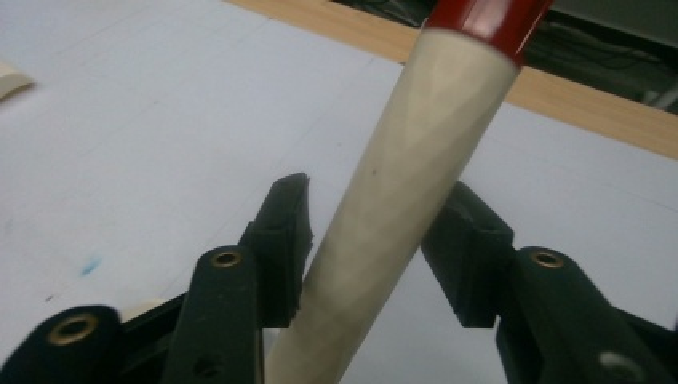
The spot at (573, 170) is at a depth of 9.7 inches.
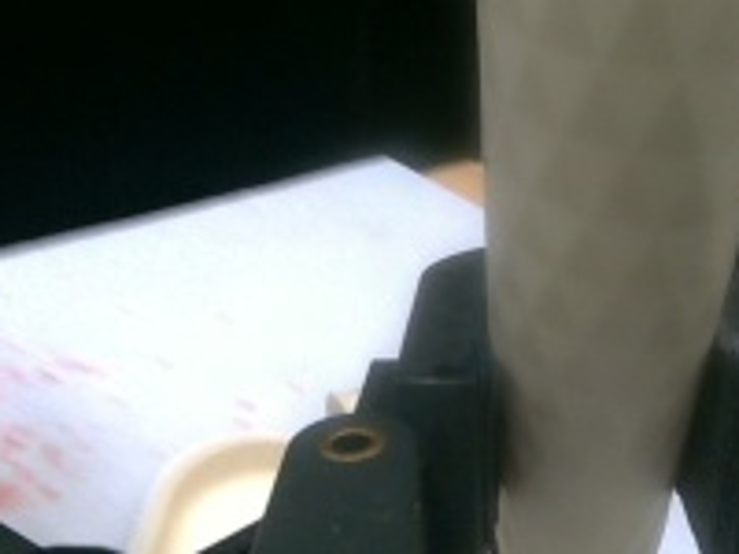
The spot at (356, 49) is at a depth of 53.0 inches.
